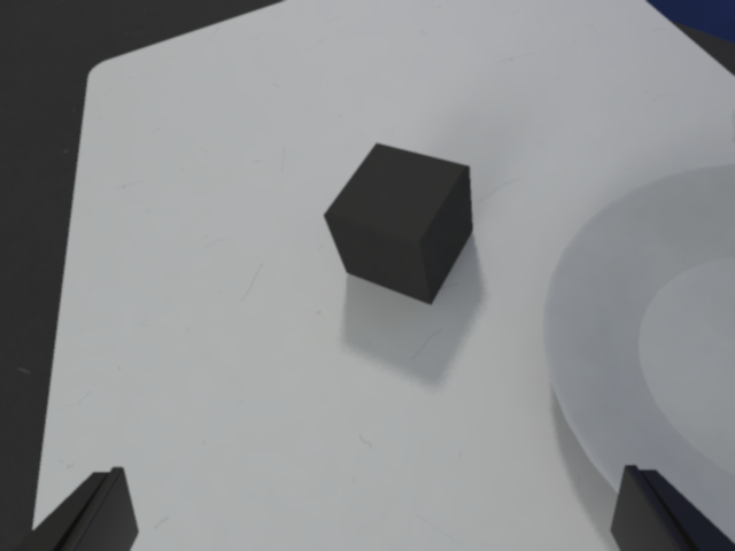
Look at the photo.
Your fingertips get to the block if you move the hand fourteen millimetres right, six millimetres up and one hundred fifty-eight millimetres forward.
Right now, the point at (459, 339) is one hundred sixty-nine millimetres from the gripper tips.
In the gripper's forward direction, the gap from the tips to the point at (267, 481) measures one hundred ten millimetres.
